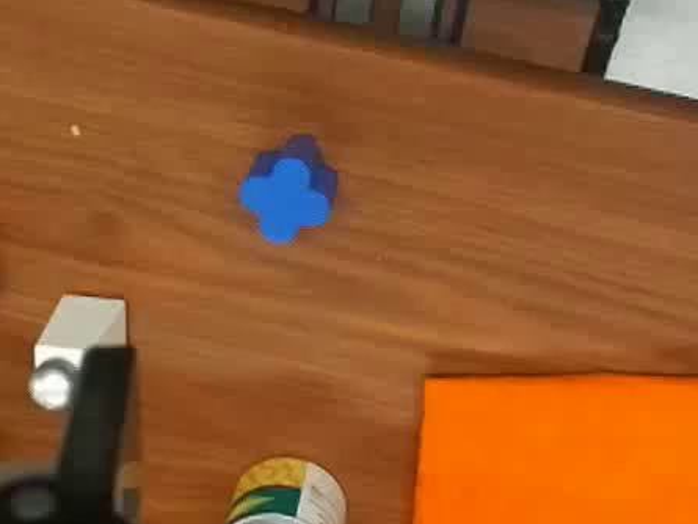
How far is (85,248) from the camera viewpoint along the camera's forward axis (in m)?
0.599

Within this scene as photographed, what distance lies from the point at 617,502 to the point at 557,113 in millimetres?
208

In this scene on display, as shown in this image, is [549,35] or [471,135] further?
[549,35]

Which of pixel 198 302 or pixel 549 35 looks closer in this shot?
pixel 198 302

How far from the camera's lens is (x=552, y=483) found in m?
0.610

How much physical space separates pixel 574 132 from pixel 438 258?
9.0 cm

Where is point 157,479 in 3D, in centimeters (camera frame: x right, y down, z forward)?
(-11.0, 12.4, 65.1)

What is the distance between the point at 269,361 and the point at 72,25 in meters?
0.202

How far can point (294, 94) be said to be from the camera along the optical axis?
55.7 cm

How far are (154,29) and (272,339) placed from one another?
0.173m

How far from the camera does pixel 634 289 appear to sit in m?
0.578

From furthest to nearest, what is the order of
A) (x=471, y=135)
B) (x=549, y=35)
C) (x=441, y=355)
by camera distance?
(x=549, y=35)
(x=441, y=355)
(x=471, y=135)

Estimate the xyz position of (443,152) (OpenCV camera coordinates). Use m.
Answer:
(0.044, -0.053, 0.561)

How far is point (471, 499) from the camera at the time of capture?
24.32 inches

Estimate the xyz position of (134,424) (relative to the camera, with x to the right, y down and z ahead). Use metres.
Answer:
(-0.027, 0.021, 0.144)

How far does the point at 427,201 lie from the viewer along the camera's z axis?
0.571m

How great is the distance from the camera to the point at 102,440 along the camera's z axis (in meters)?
0.126

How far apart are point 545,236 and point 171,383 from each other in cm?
21.5

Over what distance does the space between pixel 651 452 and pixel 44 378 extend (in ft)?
1.005

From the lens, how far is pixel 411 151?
56.1 centimetres

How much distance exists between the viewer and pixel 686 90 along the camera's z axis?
1.270m

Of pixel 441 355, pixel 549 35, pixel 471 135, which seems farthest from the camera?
pixel 549 35
